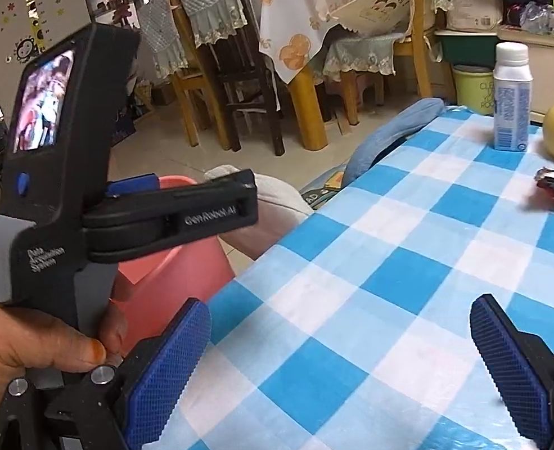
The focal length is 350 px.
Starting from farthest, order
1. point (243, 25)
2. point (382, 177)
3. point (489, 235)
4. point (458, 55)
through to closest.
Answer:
1. point (458, 55)
2. point (243, 25)
3. point (382, 177)
4. point (489, 235)

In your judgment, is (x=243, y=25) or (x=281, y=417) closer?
(x=281, y=417)

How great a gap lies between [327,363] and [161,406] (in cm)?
16.5

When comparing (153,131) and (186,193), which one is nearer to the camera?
(186,193)

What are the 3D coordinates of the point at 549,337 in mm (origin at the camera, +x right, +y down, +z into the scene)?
(180, 82, 173)

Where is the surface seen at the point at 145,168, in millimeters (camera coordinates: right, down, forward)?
(-835, -338, 2054)

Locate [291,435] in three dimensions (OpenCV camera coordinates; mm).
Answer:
(3, 133, 191)

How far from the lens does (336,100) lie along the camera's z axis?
1.766 m

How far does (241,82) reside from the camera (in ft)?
5.229

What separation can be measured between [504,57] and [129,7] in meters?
4.451

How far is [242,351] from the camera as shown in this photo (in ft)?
0.835

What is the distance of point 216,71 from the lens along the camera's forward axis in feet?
5.131

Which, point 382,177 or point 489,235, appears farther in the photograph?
point 382,177

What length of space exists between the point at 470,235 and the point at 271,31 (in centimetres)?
117.3

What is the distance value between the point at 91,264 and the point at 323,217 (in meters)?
0.260

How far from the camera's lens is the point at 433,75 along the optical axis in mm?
1377

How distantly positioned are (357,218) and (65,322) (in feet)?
0.913

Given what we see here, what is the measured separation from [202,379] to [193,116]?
2161mm

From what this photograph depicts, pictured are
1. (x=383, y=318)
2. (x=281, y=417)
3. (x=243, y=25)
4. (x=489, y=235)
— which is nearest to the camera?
(x=281, y=417)

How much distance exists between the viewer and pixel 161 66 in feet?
5.405

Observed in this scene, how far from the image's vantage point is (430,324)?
0.730ft

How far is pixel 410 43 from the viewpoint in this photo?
117.8 centimetres

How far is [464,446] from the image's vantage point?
14.8cm
